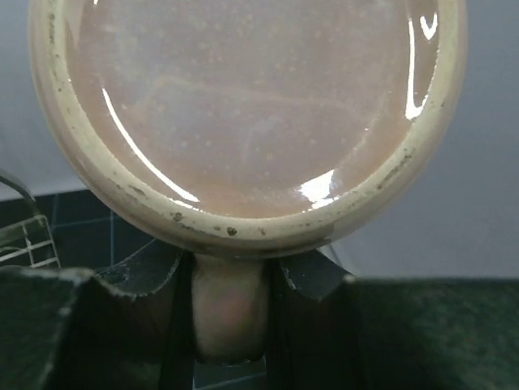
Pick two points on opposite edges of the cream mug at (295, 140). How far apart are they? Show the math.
Real size ≈ 7.4 cm
Endpoints: (57, 140), (439, 140)
Size in the image = 439 - 57 = 382 px
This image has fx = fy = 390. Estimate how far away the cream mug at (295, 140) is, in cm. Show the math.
Depth = focal length * real size / size in the image = 390 * 7.4 / 382 = 7.6 cm
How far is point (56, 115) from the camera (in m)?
0.073
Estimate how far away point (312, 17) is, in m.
0.075
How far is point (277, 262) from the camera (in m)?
0.086
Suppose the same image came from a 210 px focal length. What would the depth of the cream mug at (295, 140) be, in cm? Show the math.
Depth = focal length * real size / size in the image = 210 * 7.4 / 382 = 4.1 cm
